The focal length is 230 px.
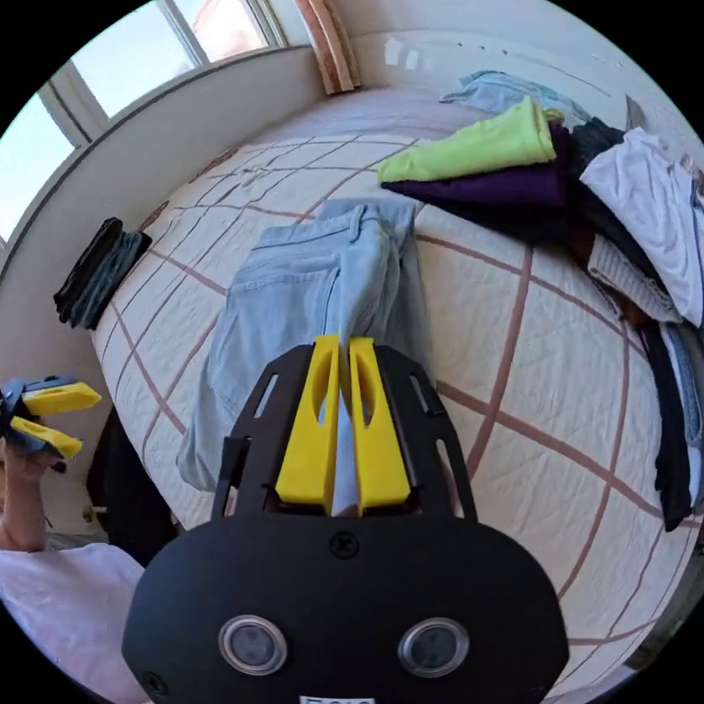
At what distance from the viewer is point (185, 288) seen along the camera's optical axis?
0.34m

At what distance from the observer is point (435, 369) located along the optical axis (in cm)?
20.9

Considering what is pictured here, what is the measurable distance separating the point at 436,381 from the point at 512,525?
0.15 meters

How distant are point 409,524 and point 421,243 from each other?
1.000 ft

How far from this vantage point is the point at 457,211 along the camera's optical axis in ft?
0.94

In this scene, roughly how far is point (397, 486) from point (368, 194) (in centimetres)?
42.1

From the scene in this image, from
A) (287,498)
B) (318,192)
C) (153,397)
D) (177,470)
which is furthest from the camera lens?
(318,192)

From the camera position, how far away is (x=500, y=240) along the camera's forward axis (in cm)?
26.4

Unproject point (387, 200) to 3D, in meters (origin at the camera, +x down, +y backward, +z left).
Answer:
(-0.245, -0.334, -0.057)

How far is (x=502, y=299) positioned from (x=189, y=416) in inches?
15.10

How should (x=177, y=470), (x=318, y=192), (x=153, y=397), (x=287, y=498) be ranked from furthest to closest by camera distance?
(x=318, y=192)
(x=153, y=397)
(x=177, y=470)
(x=287, y=498)

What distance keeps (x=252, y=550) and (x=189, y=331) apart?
34.1 cm

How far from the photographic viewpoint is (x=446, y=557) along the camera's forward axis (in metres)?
0.04

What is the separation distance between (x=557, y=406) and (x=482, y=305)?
13.0 cm

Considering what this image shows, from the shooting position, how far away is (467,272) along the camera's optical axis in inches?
9.83

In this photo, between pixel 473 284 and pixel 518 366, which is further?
pixel 473 284

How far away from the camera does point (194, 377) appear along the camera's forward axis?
0.26 meters

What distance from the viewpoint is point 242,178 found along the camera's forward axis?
51.1 centimetres

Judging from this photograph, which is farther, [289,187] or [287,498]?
[289,187]

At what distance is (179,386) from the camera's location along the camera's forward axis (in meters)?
0.26

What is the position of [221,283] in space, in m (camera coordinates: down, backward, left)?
(-0.108, -0.321, 0.200)

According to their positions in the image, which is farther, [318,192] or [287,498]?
[318,192]

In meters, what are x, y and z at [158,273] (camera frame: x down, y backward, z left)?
(-0.180, -0.398, 0.425)
